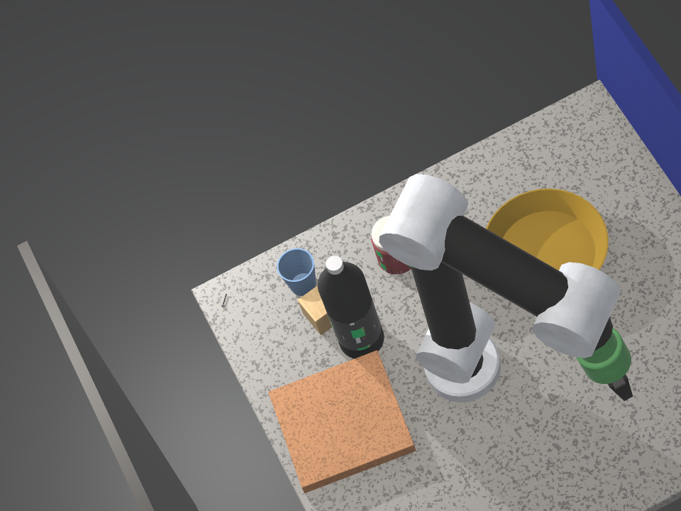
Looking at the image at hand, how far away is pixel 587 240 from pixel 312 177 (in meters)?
1.390

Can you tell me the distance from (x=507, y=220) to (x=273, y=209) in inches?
51.39

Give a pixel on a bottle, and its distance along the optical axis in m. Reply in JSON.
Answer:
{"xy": [350, 308], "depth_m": 3.623}

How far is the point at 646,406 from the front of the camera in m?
3.665

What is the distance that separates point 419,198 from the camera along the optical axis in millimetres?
3231

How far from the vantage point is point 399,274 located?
3882mm

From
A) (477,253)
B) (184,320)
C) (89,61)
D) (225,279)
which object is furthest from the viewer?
(89,61)

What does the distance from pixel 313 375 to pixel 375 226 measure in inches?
12.18

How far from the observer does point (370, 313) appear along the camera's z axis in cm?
369.2

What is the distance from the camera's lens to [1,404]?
494.9 cm

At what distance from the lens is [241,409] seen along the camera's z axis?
483.1 centimetres

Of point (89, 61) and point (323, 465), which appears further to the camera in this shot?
point (89, 61)

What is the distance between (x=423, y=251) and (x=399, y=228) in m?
0.054

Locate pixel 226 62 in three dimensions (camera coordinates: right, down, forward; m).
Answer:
(-0.304, -0.516, 5.324)

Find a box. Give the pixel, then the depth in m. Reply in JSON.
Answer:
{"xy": [341, 421], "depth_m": 3.722}

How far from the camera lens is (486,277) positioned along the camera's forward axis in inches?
127.71

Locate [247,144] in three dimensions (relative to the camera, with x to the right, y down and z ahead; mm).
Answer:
(-243, -289, 5189)

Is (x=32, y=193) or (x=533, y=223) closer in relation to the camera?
(x=533, y=223)

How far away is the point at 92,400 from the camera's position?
3.411 metres
